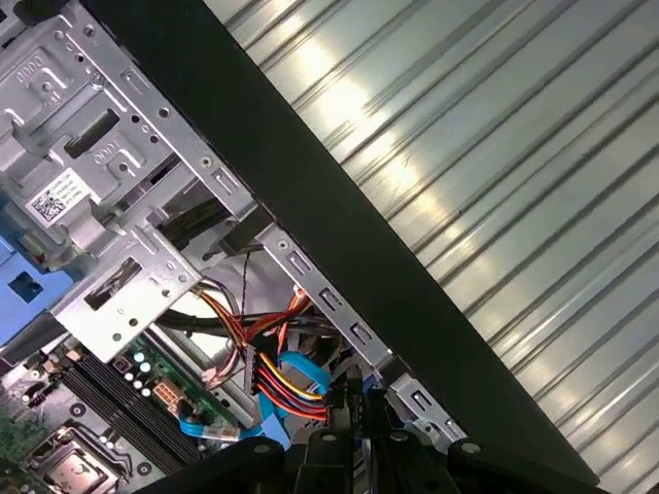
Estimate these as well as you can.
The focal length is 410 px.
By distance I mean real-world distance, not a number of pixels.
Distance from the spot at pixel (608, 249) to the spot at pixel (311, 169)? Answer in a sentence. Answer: The direct distance between the spot at pixel (311, 169) and the spot at pixel (608, 249) works out to 350 millimeters.
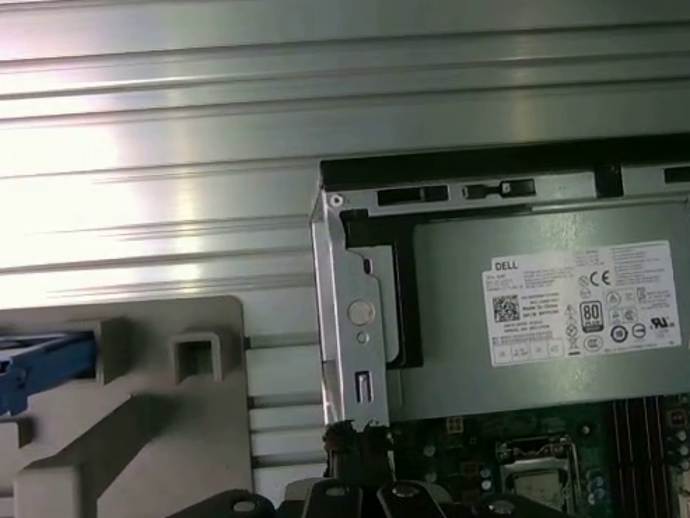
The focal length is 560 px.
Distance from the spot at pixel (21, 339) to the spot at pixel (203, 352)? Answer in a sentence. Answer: The direct distance between the spot at pixel (203, 352) and the spot at pixel (21, 339) works out to 111 millimeters.
